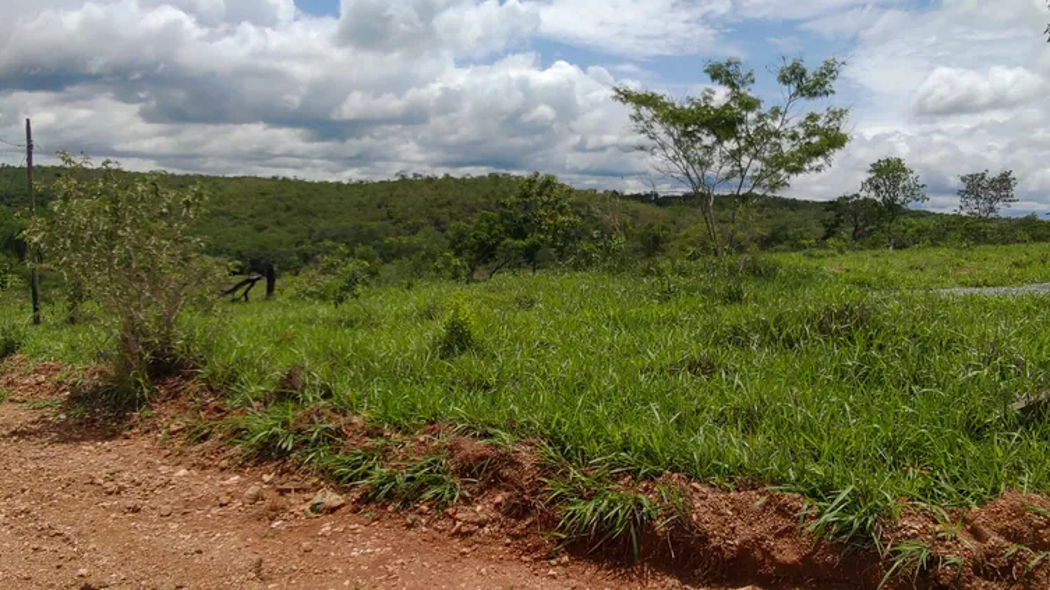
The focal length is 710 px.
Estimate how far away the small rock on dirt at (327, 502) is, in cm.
378.7
